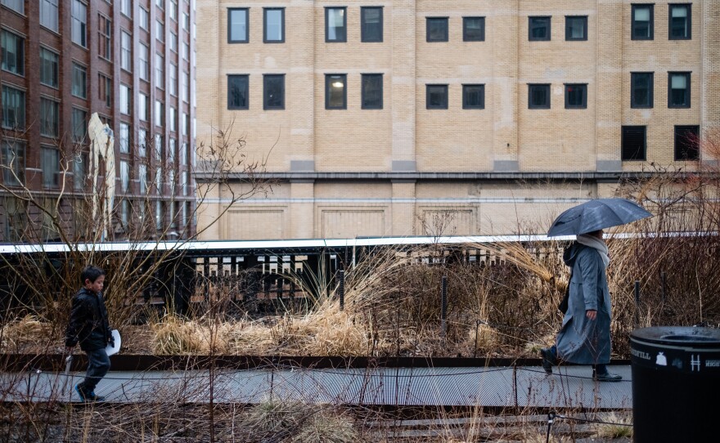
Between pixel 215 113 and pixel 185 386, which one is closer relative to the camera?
pixel 185 386

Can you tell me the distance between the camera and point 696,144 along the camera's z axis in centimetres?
3800

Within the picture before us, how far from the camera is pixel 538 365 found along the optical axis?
9406mm

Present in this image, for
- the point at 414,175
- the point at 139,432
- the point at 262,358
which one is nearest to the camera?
the point at 139,432

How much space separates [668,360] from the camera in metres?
4.87

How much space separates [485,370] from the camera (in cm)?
798

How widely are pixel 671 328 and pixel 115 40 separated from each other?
179ft

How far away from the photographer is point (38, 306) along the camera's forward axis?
11.4 meters

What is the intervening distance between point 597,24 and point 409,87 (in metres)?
10.3

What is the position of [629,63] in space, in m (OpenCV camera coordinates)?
(14.03, -8.24, 39.06)

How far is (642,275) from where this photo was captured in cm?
1138

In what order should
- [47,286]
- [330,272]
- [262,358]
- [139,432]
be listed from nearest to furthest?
[139,432] → [262,358] → [47,286] → [330,272]

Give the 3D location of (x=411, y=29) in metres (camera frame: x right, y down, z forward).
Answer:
(2.68, -9.90, 38.72)

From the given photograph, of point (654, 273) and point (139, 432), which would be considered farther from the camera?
point (654, 273)

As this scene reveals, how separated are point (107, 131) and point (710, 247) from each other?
16657 mm

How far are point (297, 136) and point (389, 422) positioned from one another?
1293 inches

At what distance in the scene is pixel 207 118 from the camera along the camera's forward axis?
39.4 m

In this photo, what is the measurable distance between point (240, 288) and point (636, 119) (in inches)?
1273

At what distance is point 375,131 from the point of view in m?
39.0

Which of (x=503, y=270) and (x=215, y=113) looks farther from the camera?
(x=215, y=113)

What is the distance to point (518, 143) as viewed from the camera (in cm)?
3888

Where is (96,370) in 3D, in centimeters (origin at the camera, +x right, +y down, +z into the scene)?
(-265, 150, 754)

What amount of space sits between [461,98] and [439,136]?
2.25 meters
